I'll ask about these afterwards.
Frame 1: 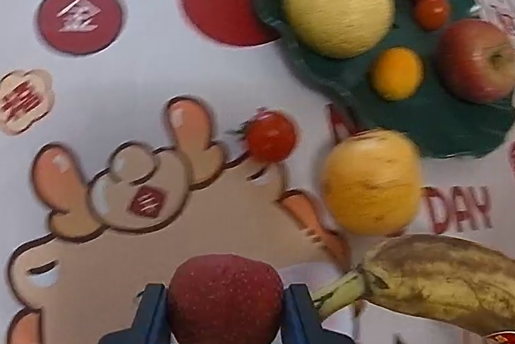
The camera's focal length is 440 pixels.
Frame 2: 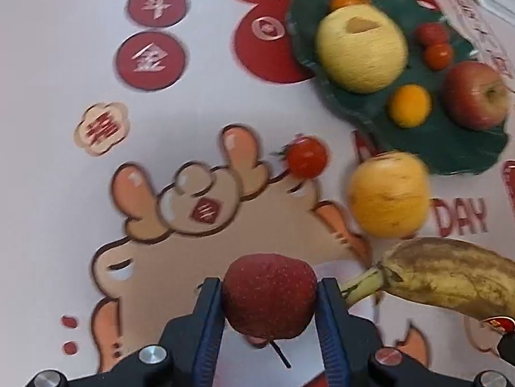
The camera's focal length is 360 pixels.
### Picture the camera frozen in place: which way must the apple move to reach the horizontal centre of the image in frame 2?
left

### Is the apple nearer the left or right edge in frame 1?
right

